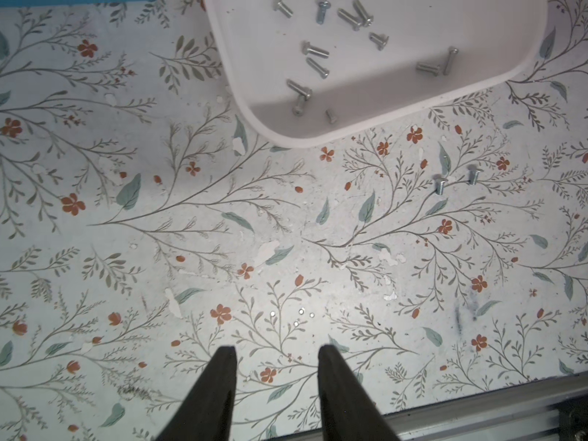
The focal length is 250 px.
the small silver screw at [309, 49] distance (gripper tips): 239 mm.
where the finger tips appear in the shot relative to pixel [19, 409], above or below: Above.
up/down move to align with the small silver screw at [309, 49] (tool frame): Up: 116 mm.
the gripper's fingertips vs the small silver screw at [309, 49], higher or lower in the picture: Lower.
